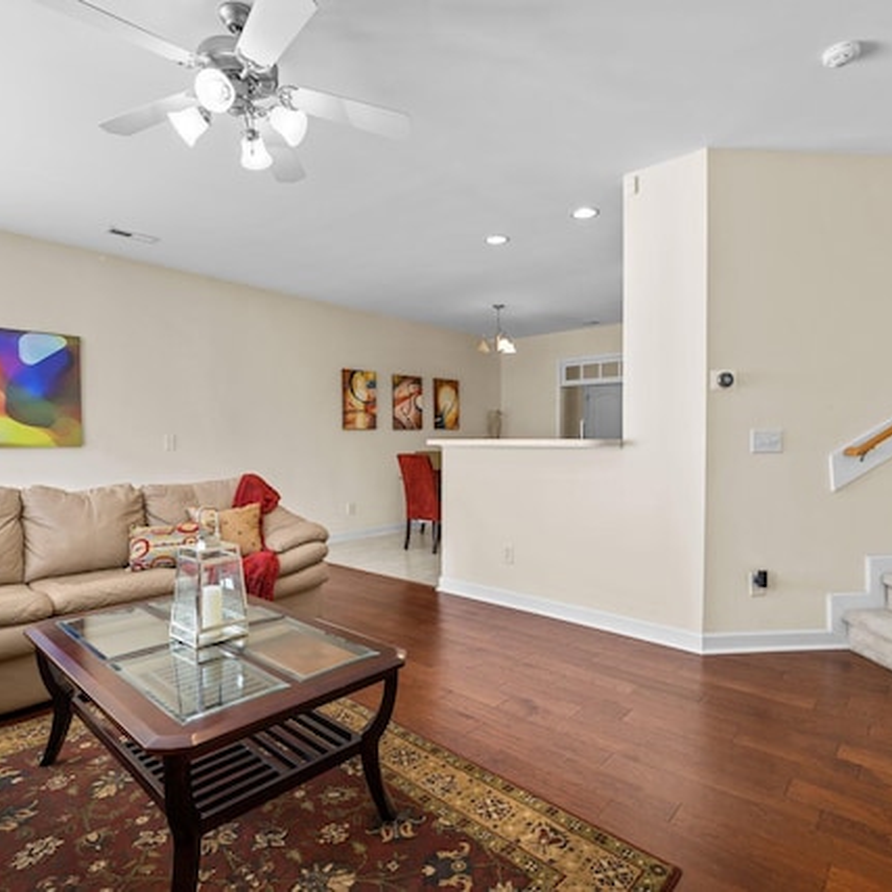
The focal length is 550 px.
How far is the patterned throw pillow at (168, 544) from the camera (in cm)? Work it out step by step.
Edge pixels: (128, 543), (199, 537)
Actual span: about 37.0 cm
Span in the image = sqrt((199 - 128)^2 + (543 - 537)^2) = 71 px
Distance = focal length * actual span / span in the image = 550 * 37.0 / 71 = 286.6 cm
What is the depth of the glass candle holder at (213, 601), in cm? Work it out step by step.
Edge pixels: (204, 538), (204, 648)
Actual span: about 35.9 cm
Span in the image = 648 - 538 = 110 px
Distance = focal length * actual span / span in the image = 550 * 35.9 / 110 = 179.5 cm
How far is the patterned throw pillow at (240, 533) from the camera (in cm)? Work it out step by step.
Edge pixels: (243, 506), (243, 557)
Actual span: about 29.8 cm
Span in the image = 557 - 506 = 51 px
Distance = focal length * actual span / span in the image = 550 * 29.8 / 51 = 321.4 cm
